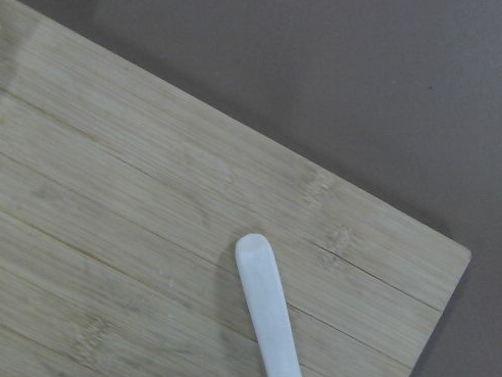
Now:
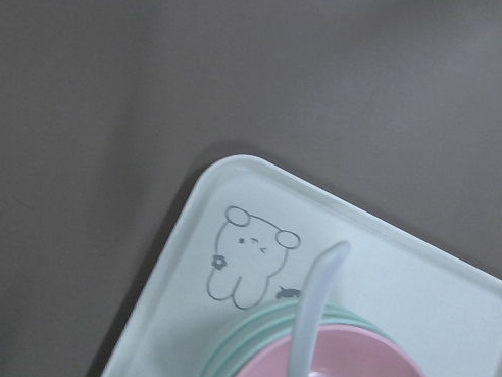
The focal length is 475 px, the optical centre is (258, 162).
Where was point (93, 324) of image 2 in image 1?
out of view
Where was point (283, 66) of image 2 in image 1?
out of view
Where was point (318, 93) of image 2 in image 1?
out of view
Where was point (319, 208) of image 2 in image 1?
out of view
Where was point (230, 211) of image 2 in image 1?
out of view
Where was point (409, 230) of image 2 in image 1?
out of view
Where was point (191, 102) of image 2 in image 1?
out of view
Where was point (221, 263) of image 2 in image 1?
out of view
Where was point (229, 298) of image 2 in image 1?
out of view
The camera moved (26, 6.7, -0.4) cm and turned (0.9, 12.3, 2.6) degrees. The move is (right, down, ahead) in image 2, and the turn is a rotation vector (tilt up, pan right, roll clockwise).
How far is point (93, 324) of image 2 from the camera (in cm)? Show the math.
In image 1: out of view, so can't triangulate
Depth ≈ 29.6 cm
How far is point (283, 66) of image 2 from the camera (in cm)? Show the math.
In image 1: out of view, so can't triangulate
Depth ≈ 33.9 cm
